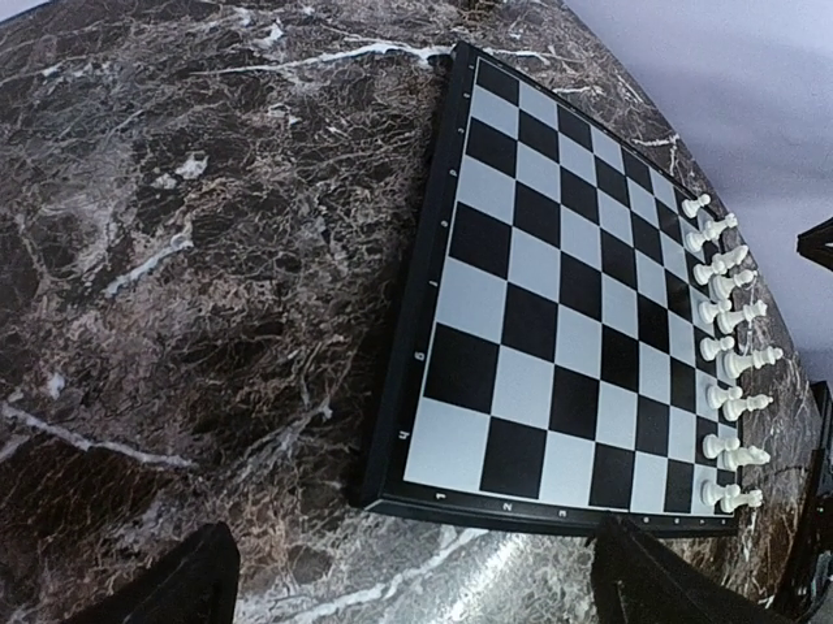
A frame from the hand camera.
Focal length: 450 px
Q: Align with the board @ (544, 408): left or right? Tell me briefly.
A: Looks like right.
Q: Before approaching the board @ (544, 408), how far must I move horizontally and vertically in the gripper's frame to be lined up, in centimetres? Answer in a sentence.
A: The gripper should go 5.9 cm to the right and 3.0 cm down.
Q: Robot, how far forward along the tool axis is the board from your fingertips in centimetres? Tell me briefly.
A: Approx. 9.5 cm.
